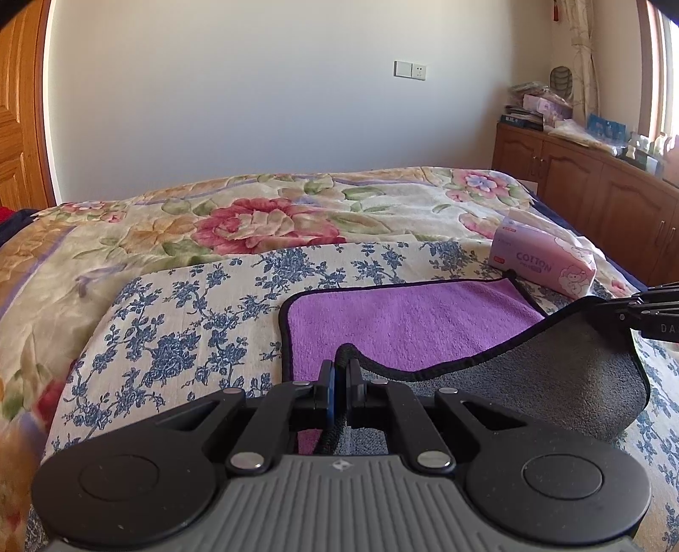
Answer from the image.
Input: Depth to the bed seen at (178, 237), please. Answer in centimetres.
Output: 50.2
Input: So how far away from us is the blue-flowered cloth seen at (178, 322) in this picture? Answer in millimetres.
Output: 285
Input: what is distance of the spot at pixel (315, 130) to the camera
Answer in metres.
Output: 1.370
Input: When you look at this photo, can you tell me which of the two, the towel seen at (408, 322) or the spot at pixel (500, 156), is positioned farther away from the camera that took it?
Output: spot at pixel (500, 156)
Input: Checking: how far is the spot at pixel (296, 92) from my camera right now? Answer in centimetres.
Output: 124.5
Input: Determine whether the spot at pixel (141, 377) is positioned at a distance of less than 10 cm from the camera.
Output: no
